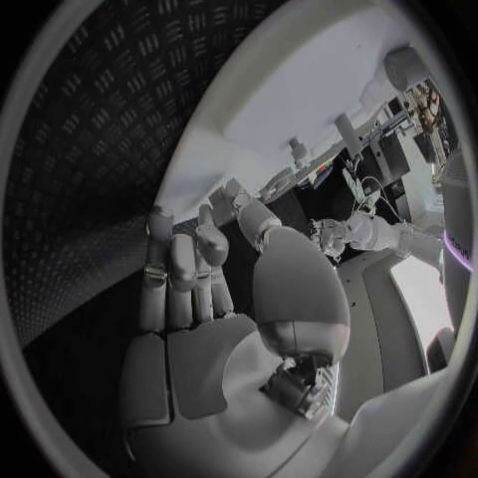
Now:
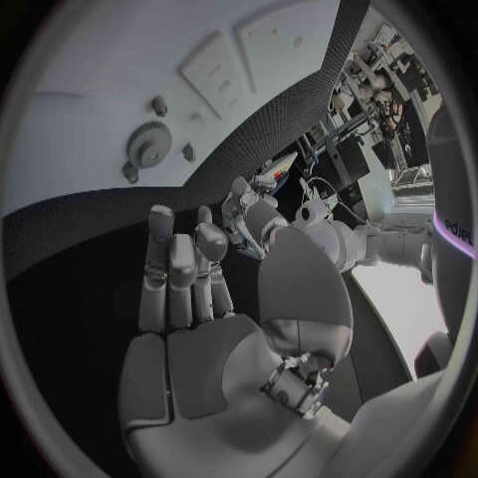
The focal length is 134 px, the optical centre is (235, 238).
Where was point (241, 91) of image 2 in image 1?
[328, 144]
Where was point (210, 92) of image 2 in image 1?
[317, 151]
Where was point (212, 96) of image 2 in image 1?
[317, 152]
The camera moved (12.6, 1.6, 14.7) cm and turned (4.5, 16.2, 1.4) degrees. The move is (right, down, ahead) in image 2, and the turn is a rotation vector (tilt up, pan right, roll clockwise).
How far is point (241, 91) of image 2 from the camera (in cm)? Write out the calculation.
In image 1: (328, 144)
Lens distortion: too large to triangulate
Depth: about 15.0 cm
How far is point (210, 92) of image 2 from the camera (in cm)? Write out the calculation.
In image 1: (317, 151)
Lens distortion: too large to triangulate
Depth: about 12.5 cm
